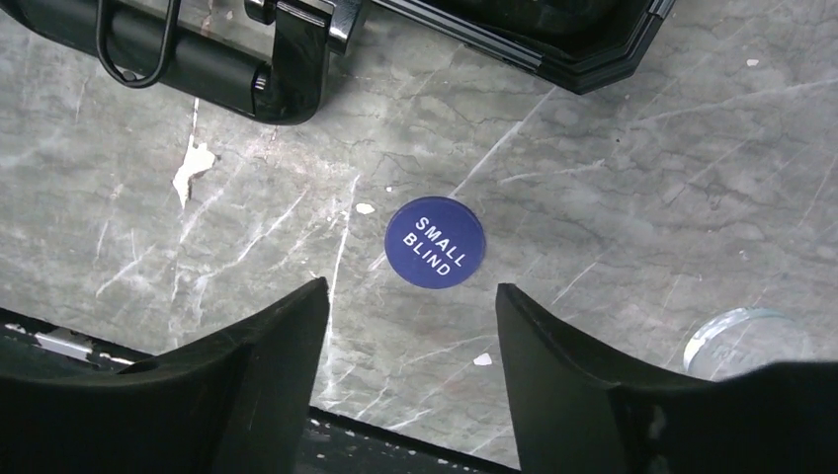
I'd like to know the width of the blue round button.
A) 1.9 inches B) 1.2 inches
-> A
Distance of the blue round button from the lens?
A) 5.1 inches B) 12.6 inches C) 8.0 inches
-> C
